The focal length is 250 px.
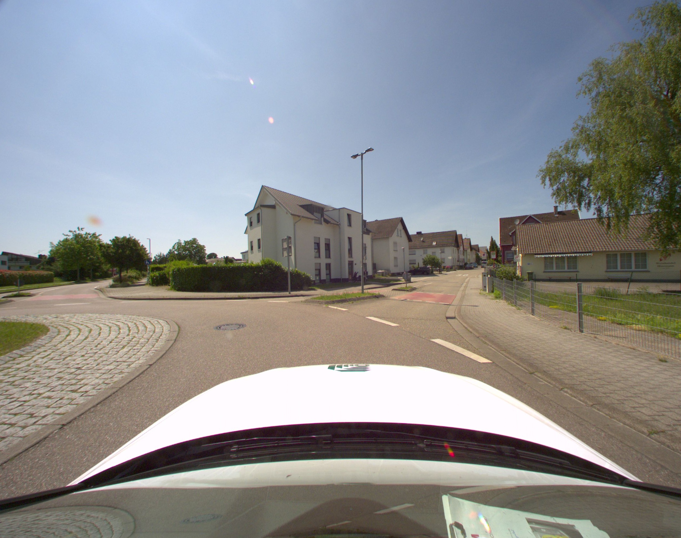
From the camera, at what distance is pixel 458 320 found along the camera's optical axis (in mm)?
7830

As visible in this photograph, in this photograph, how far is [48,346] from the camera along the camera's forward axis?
16.5 feet

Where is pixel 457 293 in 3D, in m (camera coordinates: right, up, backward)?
(7.68, -1.73, -17.52)

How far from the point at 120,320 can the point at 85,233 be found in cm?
5905

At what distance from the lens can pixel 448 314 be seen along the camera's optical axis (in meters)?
9.04

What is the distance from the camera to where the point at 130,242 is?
3096cm

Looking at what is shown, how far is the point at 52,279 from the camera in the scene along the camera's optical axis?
5731cm

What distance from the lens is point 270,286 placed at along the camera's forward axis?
1949cm

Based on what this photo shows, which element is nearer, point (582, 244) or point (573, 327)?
point (573, 327)

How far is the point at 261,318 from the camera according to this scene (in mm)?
7793

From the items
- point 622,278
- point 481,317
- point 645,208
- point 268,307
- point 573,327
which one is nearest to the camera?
point 573,327

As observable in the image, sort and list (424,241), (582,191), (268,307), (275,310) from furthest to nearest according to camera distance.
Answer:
(424,241) → (582,191) → (268,307) → (275,310)

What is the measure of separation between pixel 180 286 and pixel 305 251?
11126 millimetres

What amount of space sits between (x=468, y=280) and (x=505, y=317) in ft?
80.7

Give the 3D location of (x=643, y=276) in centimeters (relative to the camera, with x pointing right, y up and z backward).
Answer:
(2673, -77, -2285)

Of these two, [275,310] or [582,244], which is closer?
[275,310]

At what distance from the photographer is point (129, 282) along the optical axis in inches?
1449

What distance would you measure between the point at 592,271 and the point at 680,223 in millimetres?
16659

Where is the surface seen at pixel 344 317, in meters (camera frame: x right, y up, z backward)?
(-0.02, -1.58, -8.16)

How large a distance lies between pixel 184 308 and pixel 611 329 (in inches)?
555

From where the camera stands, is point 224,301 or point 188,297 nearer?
point 224,301

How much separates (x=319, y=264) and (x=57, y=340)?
75.2 ft

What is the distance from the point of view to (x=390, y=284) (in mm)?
27702
